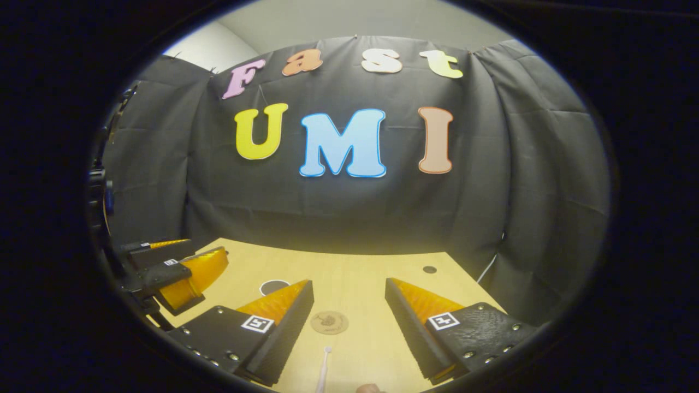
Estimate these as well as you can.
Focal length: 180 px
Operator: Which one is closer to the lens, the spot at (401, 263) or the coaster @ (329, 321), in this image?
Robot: coaster @ (329, 321)
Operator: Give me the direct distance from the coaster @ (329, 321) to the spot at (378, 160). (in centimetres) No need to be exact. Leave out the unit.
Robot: 60
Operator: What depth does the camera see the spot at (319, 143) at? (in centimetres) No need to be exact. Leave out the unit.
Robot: 66
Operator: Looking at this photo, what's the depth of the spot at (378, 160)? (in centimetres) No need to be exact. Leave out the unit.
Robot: 64
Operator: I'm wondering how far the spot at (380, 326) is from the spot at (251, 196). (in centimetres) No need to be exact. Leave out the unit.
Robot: 77
